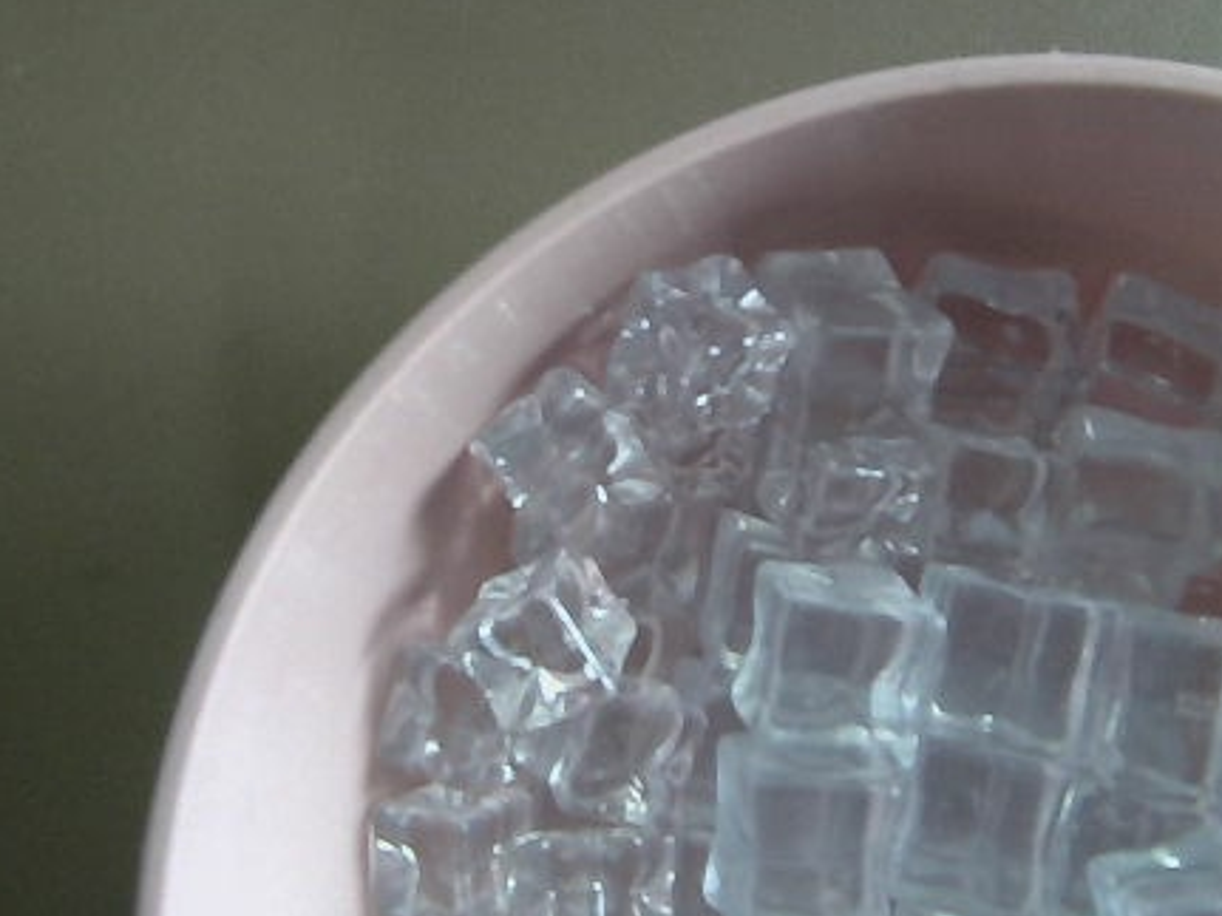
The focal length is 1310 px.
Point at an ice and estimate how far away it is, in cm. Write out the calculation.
Position in the image: (1166, 355)
Edges: (1147, 418), (1185, 296)
Span in the image = √((1185 - 1147)² + (418 - 296)²) = 128 px
Physical span ≈ 2.0 cm
Depth = focal length · physical span / span in the image = 1310 · 2.0 / 128 = 20.5 cm
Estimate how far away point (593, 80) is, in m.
0.243
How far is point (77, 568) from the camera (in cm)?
23.8
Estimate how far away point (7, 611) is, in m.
0.238
